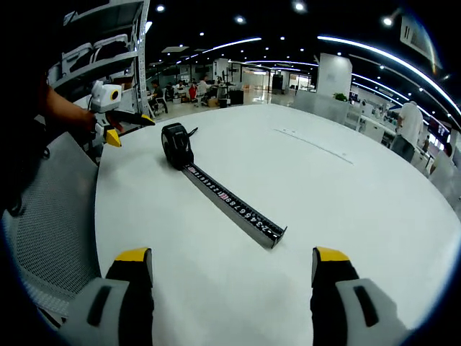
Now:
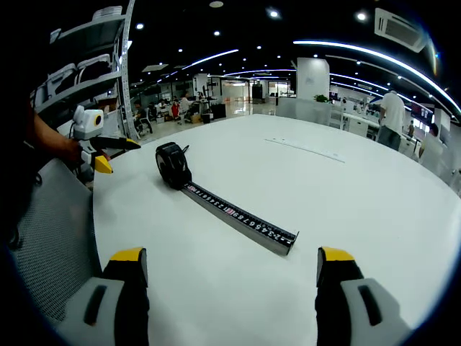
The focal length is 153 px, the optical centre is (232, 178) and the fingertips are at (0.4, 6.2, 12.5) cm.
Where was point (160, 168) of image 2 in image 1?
[165, 147]
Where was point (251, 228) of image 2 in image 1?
[240, 216]
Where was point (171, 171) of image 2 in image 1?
[174, 151]
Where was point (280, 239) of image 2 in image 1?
[267, 231]
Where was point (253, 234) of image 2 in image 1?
[241, 222]
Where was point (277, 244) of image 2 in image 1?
[263, 235]
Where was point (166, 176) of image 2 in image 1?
[169, 155]
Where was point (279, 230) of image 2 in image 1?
[268, 221]
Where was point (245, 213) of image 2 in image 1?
[238, 199]
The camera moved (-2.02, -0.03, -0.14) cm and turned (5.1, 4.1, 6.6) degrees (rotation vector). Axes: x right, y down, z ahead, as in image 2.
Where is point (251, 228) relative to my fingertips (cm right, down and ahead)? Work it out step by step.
Match in image 1: (240, 216)
Lens distortion: small
Corrected for the turn = (240, 216) rotated by (-5.1, -4.1, -6.6) degrees = (234, 230)
Disparity in x = 234 - 251 = -17 px
Pixels from centre = 234 - 232 = 2 px
Depth = (focal length * move right - pixels from centre * move ahead) / disparity = (153 * (-2.02) - 2 * (-0.14)) / (-17) = (-309.06 - (-0.28)) / (-17) = -308.78 / (-17) = 18.2 cm
Right of the camera: about 2.3 cm
Down from the camera: about 6.3 cm
From the fingertips = (right, down, depth) - fingertips = (2.3, 6.3, 18.2) - (0.4, 6.2, 12.5) = (1.9, 0.1, 5.7) cm
Between the fingers? no
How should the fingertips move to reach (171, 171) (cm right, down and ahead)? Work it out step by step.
Match in image 1: (174, 151)
Lens distortion: too large to triangulate
Depth: about 28.0 cm
Right of the camera: about -11.8 cm
Down from the camera: about -1.4 cm
From the fingertips = (right, down, depth) - fingertips = (-11.8, -1.4, 28.0) - (0.4, 6.2, 12.5) = (-12.2, -7.6, 15.5) cm
Between the fingers? no
